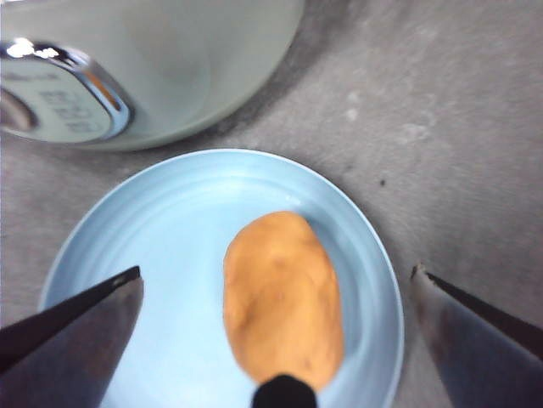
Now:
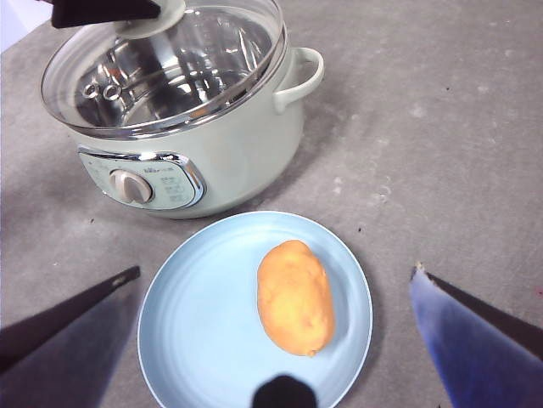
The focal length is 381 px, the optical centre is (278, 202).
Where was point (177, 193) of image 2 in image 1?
[79, 119]
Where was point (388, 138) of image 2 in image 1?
[435, 27]
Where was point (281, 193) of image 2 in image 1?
[264, 113]
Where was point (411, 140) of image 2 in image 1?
[471, 35]
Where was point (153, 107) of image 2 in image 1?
out of view
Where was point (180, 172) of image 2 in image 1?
[75, 84]
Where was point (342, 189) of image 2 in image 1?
[359, 112]
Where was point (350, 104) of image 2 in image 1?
out of view
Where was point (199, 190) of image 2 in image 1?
[121, 114]
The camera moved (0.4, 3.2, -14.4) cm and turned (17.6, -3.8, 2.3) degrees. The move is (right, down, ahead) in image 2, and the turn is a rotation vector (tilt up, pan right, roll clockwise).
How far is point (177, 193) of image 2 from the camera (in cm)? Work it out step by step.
Same point in image 1: (79, 119)
Lens distortion: small
With the camera's turn undone = (79, 119) rotated by (-17.6, 3.8, -2.3) degrees = (112, 245)
Parallax in x = 112 − 177 = -65 px
Pixels from centre = 112 − 278 = -166 px
Depth = (focal length × move right − pixels from centre × move ahead) / parallax = (381 × 0.4 − (-166) × (-14.4)) / (-65) = (152.4 − 2390.4) / (-65) = -2238 / (-65) = 34.4 cm
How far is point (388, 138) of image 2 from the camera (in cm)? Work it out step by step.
Same point in image 1: (435, 27)
Lens distortion: small
With the camera's turn undone = (435, 27) rotated by (-17.6, 3.8, -2.3) degrees = (446, 146)
Parallax in x = 446 − 388 = 58 px
Pixels from centre = 446 − 278 = 168 px
Depth = (focal length × move right − pixels from centre × move ahead) / parallax = (381 × 0.4 − 168 × (-14.4)) / 58 = (152.4 − (-2419.2)) / 58 = 2571.6 / 58 = 44.3 cm
